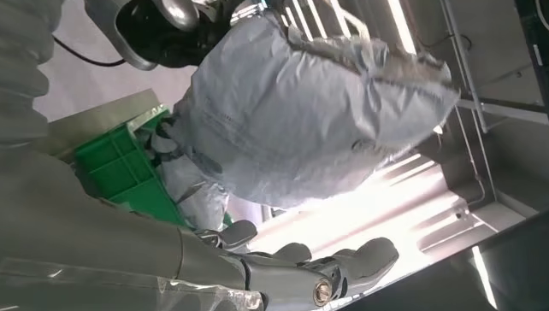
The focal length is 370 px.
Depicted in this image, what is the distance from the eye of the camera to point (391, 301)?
448mm

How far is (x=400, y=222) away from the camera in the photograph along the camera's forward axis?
12.284 ft

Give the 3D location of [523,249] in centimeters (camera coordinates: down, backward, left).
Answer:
(11.6, -42.8, -30.6)

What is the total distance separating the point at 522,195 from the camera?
320.3 centimetres

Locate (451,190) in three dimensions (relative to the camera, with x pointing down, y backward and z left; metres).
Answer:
(0.380, -3.806, -1.889)

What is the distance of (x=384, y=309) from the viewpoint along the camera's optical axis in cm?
44.2

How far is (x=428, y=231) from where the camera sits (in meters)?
3.692

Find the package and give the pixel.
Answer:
[315,110]

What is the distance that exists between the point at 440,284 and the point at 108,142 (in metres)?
0.481

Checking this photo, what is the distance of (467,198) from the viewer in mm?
3704

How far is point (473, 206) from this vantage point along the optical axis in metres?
3.692

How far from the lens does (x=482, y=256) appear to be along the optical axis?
0.447m
